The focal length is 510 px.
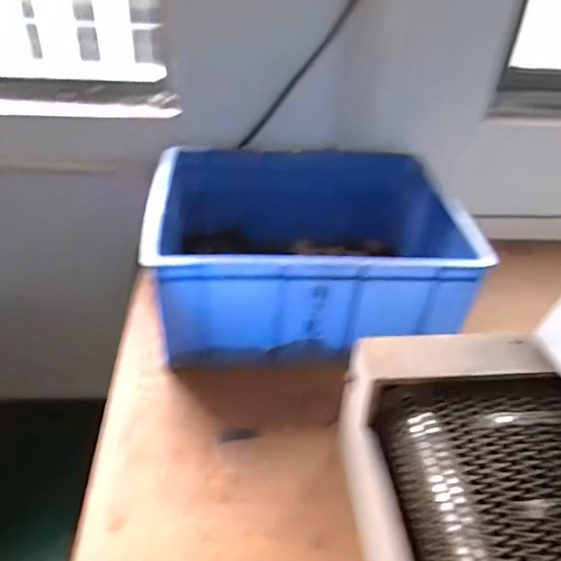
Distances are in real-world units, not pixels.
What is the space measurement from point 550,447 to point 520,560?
0.481 feet

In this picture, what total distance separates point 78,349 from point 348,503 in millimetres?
1062

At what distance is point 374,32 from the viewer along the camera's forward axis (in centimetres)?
92.6

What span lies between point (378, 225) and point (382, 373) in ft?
2.100

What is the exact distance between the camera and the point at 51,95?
41.69 inches

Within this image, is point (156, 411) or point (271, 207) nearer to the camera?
point (156, 411)

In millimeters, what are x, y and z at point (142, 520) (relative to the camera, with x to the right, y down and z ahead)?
(-181, 315, 665)

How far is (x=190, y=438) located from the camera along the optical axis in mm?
763

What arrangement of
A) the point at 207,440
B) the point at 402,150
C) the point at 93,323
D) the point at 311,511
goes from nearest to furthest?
the point at 311,511
the point at 207,440
the point at 402,150
the point at 93,323

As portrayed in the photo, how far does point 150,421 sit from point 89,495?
133 mm

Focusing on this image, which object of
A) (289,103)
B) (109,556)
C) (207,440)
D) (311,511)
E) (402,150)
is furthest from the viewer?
(402,150)

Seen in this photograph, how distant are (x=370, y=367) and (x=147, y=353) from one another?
433mm

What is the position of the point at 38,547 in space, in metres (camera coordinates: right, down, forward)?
(-0.607, 0.670, 1.272)

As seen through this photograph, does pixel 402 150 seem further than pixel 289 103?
Yes

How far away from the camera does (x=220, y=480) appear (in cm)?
72.2

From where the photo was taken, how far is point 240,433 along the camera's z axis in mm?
781

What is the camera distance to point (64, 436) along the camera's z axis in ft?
4.578

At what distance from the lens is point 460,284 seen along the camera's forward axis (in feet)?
2.611

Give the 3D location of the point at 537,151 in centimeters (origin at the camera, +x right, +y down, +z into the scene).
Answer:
(72.0, -36.3, 142.2)

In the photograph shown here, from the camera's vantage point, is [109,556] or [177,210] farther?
[177,210]

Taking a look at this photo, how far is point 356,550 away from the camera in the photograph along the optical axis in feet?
2.126

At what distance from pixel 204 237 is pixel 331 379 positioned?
44.1 cm

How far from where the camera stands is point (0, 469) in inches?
51.84
